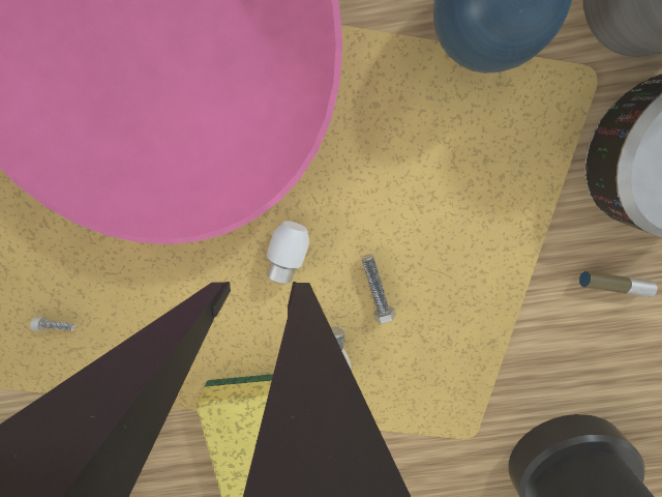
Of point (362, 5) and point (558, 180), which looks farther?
point (558, 180)

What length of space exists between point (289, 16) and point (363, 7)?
0.133 feet

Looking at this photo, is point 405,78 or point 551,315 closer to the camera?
point 405,78

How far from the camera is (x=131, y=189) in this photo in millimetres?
213

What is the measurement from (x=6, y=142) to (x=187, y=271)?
0.111 m

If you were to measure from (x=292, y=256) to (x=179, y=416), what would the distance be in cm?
16.4

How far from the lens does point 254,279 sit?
247 mm

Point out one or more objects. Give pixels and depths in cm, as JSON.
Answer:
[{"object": "battery", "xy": [618, 284], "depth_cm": 24.0}, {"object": "ball", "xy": [497, 30], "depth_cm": 15.5}, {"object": "bowl", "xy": [164, 109], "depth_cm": 20.9}, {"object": "plug", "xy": [287, 252], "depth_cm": 21.7}, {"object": "sponge", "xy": [233, 427], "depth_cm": 25.5}, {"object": "bolt", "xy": [378, 291], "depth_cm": 23.9}]

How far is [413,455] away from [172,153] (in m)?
0.273

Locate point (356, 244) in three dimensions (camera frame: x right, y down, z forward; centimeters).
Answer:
(1.6, -0.2, 23.9)

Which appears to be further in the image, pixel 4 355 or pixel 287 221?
pixel 4 355

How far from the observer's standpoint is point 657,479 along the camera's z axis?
30.9cm

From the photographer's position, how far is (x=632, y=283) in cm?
24.1

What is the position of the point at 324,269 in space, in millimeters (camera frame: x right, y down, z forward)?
(-4, 13, 245)

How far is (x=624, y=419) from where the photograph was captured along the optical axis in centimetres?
28.8

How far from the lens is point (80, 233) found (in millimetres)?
236

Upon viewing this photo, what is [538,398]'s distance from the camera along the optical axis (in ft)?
0.923

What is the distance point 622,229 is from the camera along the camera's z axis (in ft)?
0.783
